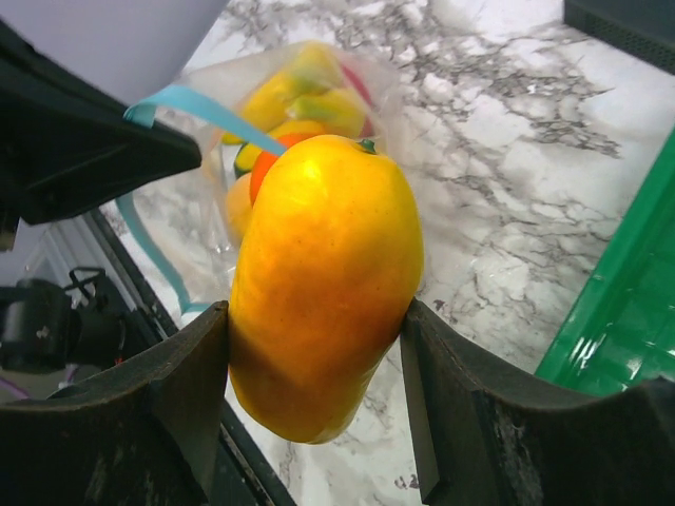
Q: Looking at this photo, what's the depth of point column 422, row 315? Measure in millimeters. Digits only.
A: 121
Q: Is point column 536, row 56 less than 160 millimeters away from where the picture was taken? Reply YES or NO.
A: NO
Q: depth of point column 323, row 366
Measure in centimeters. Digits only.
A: 12.5
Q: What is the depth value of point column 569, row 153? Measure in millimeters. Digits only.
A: 317
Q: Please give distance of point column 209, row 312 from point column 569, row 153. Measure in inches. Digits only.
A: 12.0
